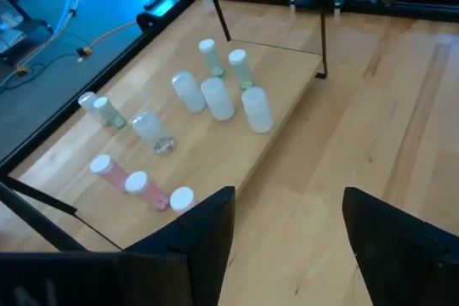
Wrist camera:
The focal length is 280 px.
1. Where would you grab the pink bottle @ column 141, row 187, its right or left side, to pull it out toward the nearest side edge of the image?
left
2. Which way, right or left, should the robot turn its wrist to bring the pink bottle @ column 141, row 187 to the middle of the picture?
left
